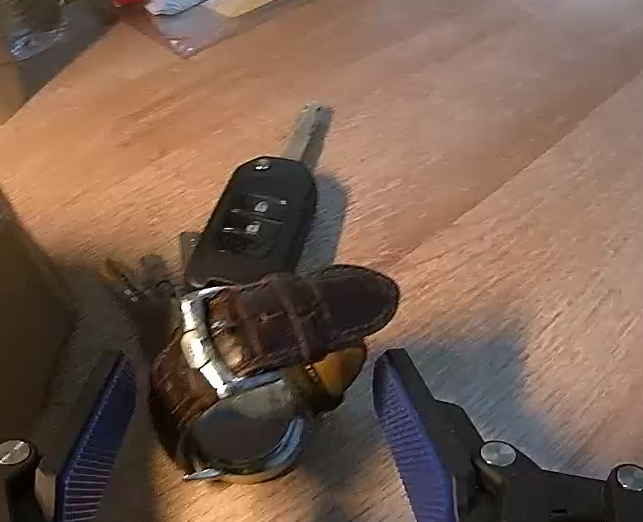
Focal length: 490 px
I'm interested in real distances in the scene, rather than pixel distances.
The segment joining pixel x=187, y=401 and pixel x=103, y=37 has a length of two hundred eighty-five millimetres.
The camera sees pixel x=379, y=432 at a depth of one hundred forty-six millimetres.
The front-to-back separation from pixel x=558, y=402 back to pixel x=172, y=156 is sixty-eight millimetres.
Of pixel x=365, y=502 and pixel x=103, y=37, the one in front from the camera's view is pixel x=365, y=502.
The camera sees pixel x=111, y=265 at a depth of one hundred seventy-nine millimetres.
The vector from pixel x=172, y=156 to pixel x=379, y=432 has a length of one hundred fifty-one millimetres.
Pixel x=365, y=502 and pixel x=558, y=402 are seventy-two millimetres apart.
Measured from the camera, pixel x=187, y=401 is one hundred millimetres away.
